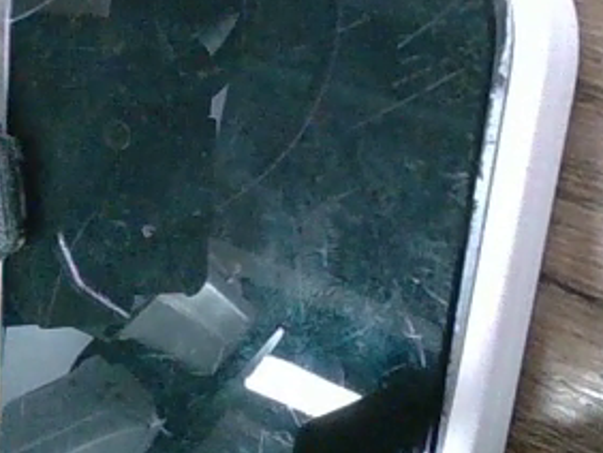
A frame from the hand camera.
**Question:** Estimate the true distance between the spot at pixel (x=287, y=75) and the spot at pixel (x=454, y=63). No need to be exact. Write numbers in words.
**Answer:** Two centimetres

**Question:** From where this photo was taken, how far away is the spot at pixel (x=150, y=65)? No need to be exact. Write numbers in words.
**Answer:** Eleven centimetres

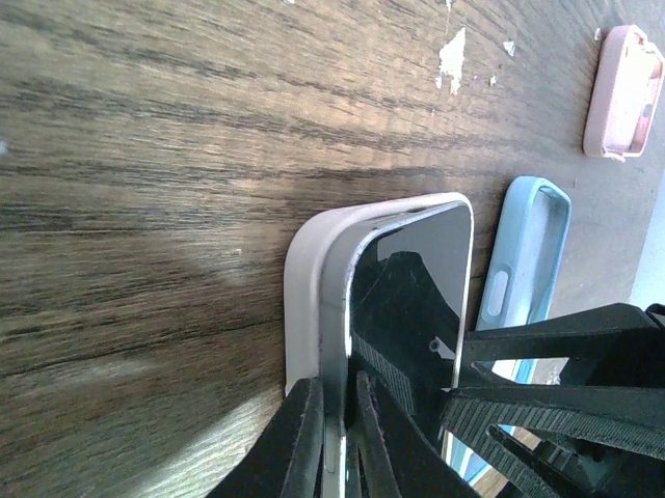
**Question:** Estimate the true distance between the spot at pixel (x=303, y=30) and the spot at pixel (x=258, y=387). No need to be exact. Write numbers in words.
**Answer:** Eight centimetres

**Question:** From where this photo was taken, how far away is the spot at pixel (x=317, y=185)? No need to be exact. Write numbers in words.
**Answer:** Ten centimetres

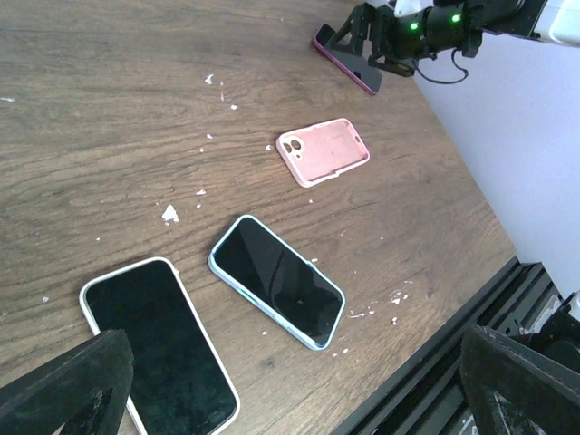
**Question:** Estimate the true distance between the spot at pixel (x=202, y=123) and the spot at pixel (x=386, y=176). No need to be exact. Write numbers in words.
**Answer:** Twenty-nine centimetres

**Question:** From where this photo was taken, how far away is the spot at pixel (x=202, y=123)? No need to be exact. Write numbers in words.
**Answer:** Forty-one centimetres

